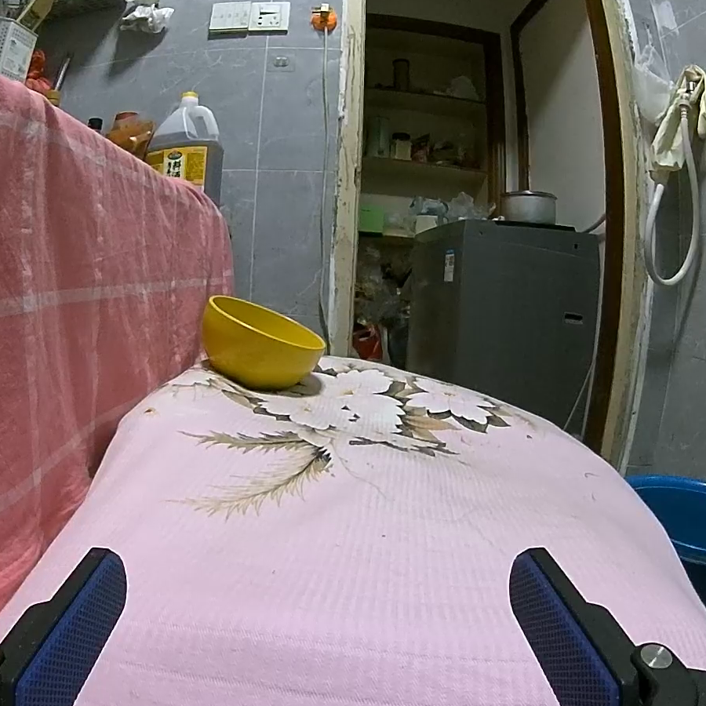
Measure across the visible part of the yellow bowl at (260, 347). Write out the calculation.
Actual span ~ 12.1 cm
Edge pixels: (202, 322), (310, 371)
Span in the image = sqrt((310 - 202)**2 + (371 - 322)**2) = 119 px
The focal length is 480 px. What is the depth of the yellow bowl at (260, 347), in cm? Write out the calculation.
Depth = focal length * actual span / span in the image = 480 * 12.1 / 119 = 48.8 cm
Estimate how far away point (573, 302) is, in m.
1.30
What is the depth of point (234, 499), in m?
0.27
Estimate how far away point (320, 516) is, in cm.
26.0
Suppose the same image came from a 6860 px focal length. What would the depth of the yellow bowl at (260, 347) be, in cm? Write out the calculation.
Depth = focal length * actual span / span in the image = 6860 * 12.1 / 119 = 697.5 cm
